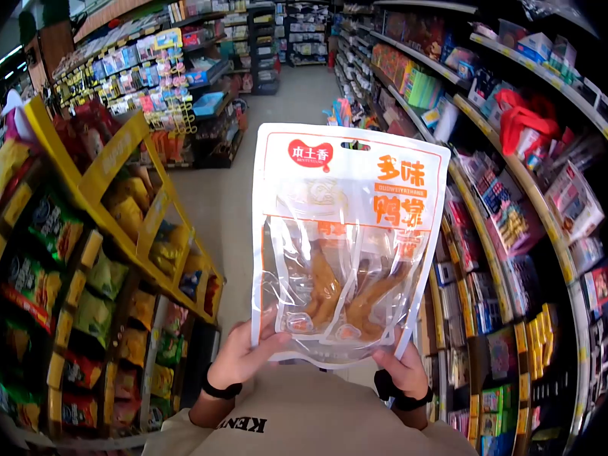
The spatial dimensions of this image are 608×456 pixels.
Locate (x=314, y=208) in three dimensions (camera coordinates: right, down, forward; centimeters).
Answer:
(0.9, -1.8, 21.2)

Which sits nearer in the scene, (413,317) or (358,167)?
(358,167)

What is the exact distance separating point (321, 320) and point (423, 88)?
1.55m

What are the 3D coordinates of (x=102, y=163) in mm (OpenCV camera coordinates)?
(-507, -162, 408)

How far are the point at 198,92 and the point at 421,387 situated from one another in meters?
2.29

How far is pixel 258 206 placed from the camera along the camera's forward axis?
0.726ft

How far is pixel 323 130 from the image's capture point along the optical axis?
206mm

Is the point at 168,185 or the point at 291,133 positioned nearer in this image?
the point at 291,133

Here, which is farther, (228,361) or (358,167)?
(228,361)

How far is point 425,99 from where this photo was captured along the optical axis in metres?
1.19

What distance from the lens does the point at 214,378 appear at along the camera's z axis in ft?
0.76

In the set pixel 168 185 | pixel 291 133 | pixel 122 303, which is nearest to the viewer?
pixel 291 133

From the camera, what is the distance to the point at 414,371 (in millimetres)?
233

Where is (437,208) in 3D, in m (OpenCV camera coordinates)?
(0.139, -0.020, 0.214)

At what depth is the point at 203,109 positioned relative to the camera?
1.66 meters

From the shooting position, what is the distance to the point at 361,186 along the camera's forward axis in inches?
8.26

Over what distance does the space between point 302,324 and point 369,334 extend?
79 millimetres

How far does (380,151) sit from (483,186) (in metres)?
0.78

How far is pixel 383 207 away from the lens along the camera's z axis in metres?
0.21

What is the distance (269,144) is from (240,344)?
0.21 metres

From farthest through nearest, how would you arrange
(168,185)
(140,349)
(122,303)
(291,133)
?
(168,185) → (140,349) → (122,303) → (291,133)

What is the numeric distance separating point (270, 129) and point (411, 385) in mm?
355

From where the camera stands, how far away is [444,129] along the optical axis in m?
0.93
